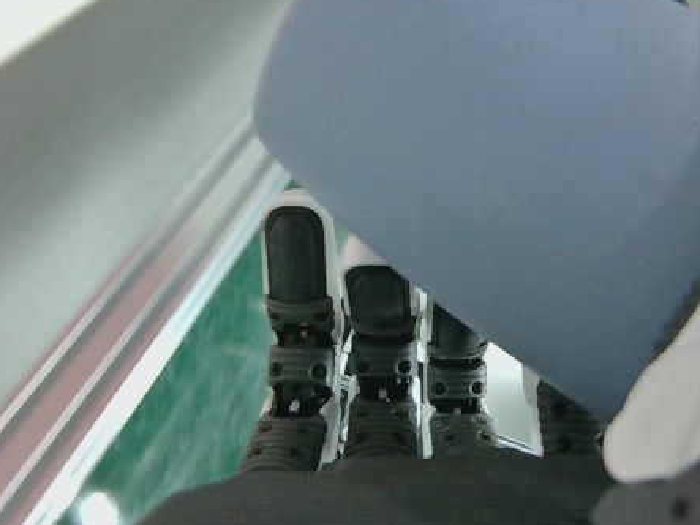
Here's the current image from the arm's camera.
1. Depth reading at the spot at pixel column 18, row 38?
Roughly 0.550 metres
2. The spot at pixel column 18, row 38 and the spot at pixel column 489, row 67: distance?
Roughly 0.535 metres
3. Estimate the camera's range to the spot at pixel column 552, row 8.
Roughly 0.102 metres
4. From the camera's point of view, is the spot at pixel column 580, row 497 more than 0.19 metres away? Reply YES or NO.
NO
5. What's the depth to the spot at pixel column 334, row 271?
Roughly 0.186 metres
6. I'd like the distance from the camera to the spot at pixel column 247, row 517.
Roughly 0.087 metres
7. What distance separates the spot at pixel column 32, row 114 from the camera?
Roughly 0.605 metres
